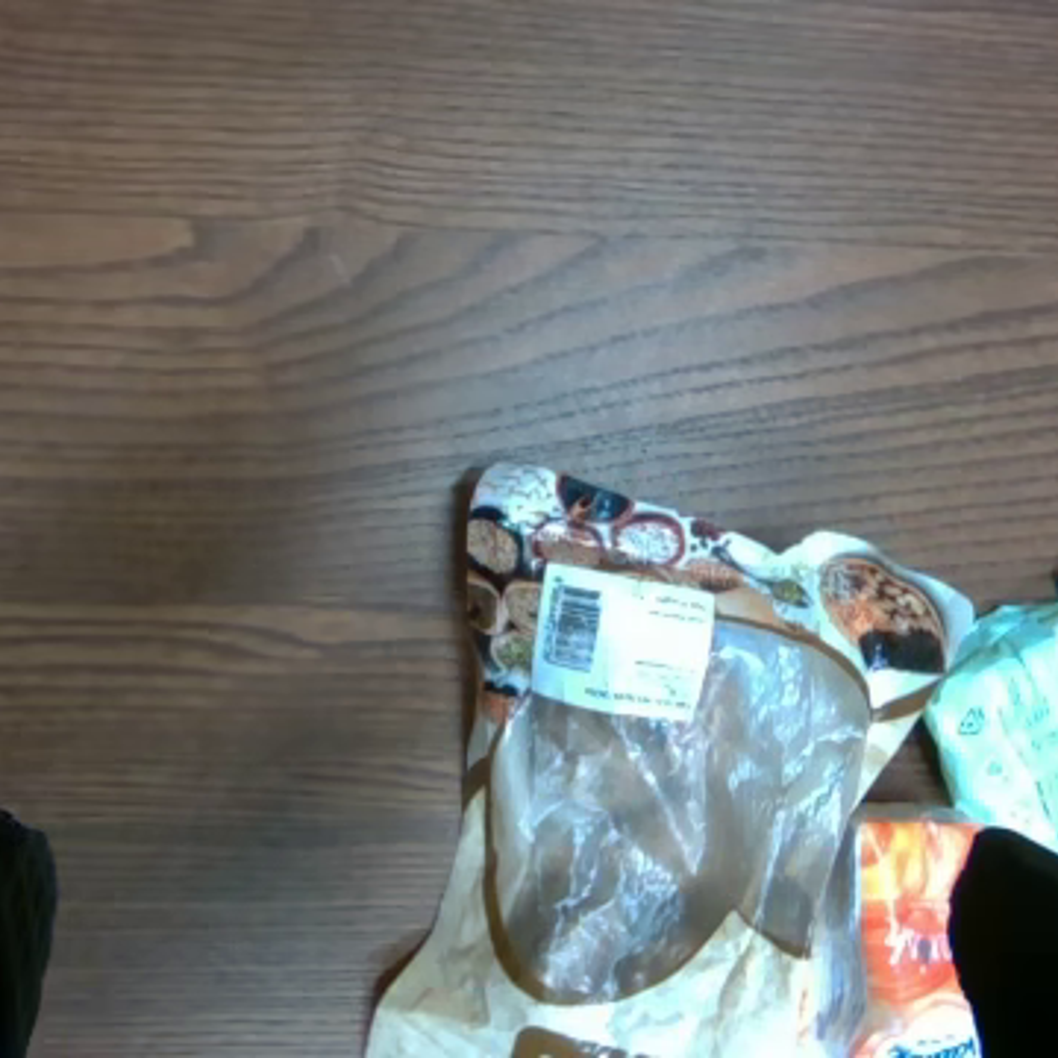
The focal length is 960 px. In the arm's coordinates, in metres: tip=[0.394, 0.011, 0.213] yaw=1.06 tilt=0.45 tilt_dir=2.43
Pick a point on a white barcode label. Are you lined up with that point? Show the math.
White barcode label: at (624, 633)
Going straight down, the gripper lands at: (427, 624)
Gap right in the image ~ 0.054 m
Gap up in the image ~ 0.003 m
Image right, in the arm's axes = (cos(yaw), sin(yaw)) = (cos(1.06), sin(1.06)) = (0.489, 0.872)
Image up, in the arm's axes = (-sin(yaw), cos(yaw)) = (-0.872, 0.489)
Move = gap right * image right + gap up * image up = 0.054 * (0.489, 0.872) + 0.003 * (-0.872, 0.489) = (0.024, 0.049) m
Target = tip + move = (0.394, 0.011) + (0.024, 0.049) = (0.418, 0.060) m
Length of the move = sqrt(0.024**2 + 0.049**2) = 0.055 m
Lined up (within 0.02 m)? 0.055 >= 0.02, so no
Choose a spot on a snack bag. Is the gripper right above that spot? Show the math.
Snack bag: at (689, 656)
Going straight down, the gripper lands at: (427, 624)
Gap right in the image ~ 0.072 m
Gap up in the image ~ -0.004 m
Image right, in the arm's axes = (cos(yaw), sin(yaw)) = (cos(1.06), sin(1.06)) = (0.489, 0.872)
Image up, in the arm's axes = (-sin(yaw), cos(yaw)) = (-0.872, 0.489)
Move = gap right * image right + gap up * image up = 0.072 * (0.489, 0.872) + (-0.004) * (-0.872, 0.489) = (0.039, 0.061) m
Target = tip + move = (0.394, 0.011) + (0.039, 0.061) = (0.433, 0.072) m
Length of the move = sqrt(0.039**2 + 0.061**2) = 0.072 m
Lined up (within 0.02 m)? 0.072 >= 0.02, so no
